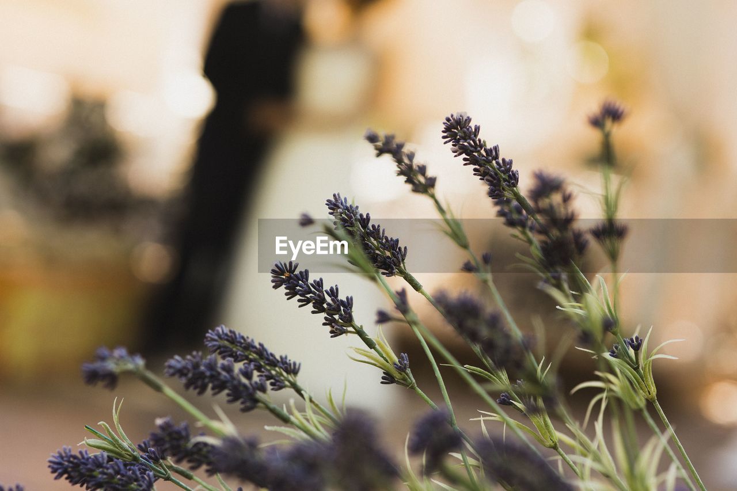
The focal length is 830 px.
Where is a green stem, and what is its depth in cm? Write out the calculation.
Position in the image: (461, 370)
Endpoints: (376, 276), (539, 454)
Size in pixels = √((539 − 376)² + (454 − 276)²) = 241 px
Actual size ≈ 9.1 cm
Depth = focal length × actual size / size in pixels = 830 × 9.1 / 241 = 31.3 cm
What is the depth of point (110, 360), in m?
0.367
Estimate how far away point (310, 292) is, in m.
0.387
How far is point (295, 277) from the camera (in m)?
0.386
